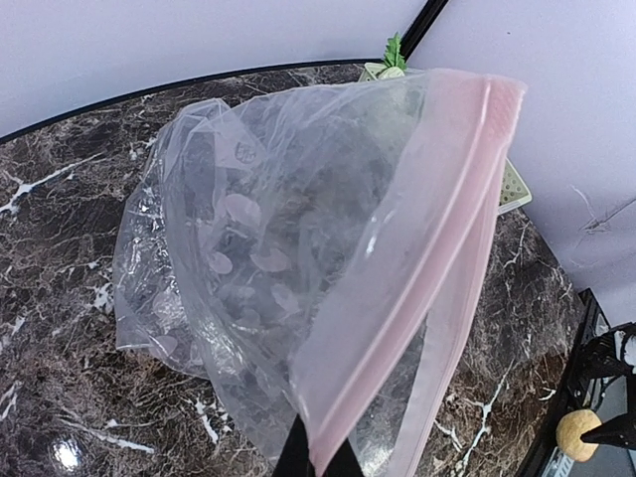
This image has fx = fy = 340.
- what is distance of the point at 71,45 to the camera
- 11.2 in.
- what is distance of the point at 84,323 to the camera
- 9.8 in.
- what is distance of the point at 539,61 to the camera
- 20.4 in.
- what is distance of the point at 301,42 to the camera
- 21.2 in.
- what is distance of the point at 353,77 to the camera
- 23.4 in.
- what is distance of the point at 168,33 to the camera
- 14.5 in.
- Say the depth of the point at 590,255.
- 22.8 in.
